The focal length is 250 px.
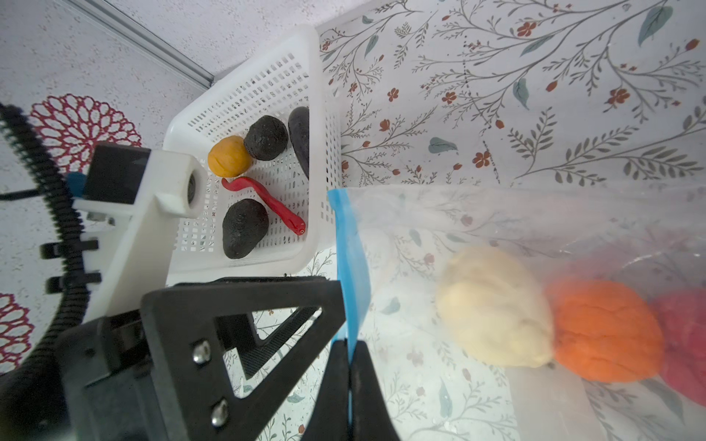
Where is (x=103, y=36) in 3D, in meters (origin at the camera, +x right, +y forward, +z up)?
(-0.513, 0.509, 0.345)

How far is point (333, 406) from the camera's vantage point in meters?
0.064

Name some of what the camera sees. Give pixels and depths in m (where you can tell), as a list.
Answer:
- cream ball [493,305]
- white basket [317,114]: 0.246 m
- zipper [350,248]
- yellow-orange potato [228,157]: 0.406 m
- red chilli [267,201]: 0.382 m

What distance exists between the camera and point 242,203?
368 millimetres

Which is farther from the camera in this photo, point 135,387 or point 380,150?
point 380,150

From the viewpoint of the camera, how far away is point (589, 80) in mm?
217

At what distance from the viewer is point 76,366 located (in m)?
0.089

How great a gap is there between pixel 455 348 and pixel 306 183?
10.79 inches

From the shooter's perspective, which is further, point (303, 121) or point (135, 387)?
point (303, 121)

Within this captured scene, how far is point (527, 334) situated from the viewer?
166 mm

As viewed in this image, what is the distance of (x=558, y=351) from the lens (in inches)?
6.92

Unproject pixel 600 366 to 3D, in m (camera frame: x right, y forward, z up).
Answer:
(0.160, 0.158, -0.092)

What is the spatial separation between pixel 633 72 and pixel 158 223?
1.191 ft

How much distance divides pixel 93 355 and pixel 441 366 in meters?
0.252

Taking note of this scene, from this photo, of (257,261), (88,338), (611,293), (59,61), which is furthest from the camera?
(59,61)

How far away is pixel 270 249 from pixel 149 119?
0.468 m

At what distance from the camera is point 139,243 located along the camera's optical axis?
0.121 m

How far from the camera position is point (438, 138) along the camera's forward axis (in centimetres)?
28.0
